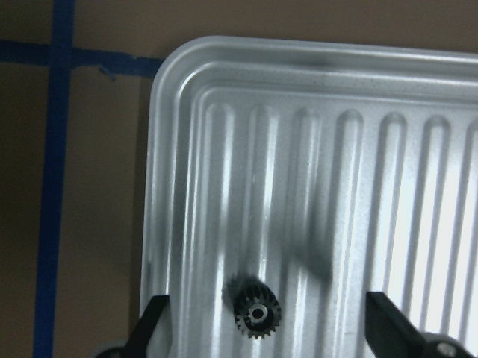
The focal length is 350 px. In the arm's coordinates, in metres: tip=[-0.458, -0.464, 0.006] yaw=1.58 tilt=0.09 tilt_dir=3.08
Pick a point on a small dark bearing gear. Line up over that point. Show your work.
Small dark bearing gear: pixel (255, 314)
Where the gripper would land: (266, 303)
Error right in the image: about -0.005 m
Error up in the image: about -0.005 m
Image right, in the arm's axes = (cos(yaw), sin(yaw)) = (cos(1.58), sin(1.58)) = (-0.009, 1.000)
Image up, in the arm's axes = (-sin(yaw), cos(yaw)) = (-1.000, -0.009)
Move = error right * image right + error up * image up = -0.005 * (-0.009, 1.000) + (-0.005) * (-1.000, -0.009) = (0.005, -0.005) m
Target = tip + move = (-0.458, -0.464) + (0.005, -0.005) = (-0.453, -0.469) m
Distance to move = sqrt(0.005^2 + (-0.005)^2) = 0.007 m
Lined up to begin with (within 0.02 m)? 0.007 < 0.02, so yes
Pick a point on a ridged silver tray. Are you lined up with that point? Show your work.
Ridged silver tray: pixel (225, 74)
Where the gripper would land: (266, 303)
Error right in the image: about -0.017 m
Error up in the image: about 0.106 m
Image right, in the arm's axes = (cos(yaw), sin(yaw)) = (cos(1.58), sin(1.58)) = (-0.009, 1.000)
Image up, in the arm's axes = (-sin(yaw), cos(yaw)) = (-1.000, -0.009)
Move = error right * image right + error up * image up = -0.017 * (-0.009, 1.000) + 0.106 * (-1.000, -0.009) = (-0.106, -0.018) m
Target = tip + move = (-0.458, -0.464) + (-0.106, -0.018) = (-0.564, -0.482) m
Distance to move = sqrt((-0.106)^2 + (-0.018)^2) = 0.108 m
Lined up (within 0.02 m)? 0.108 >= 0.02, so no
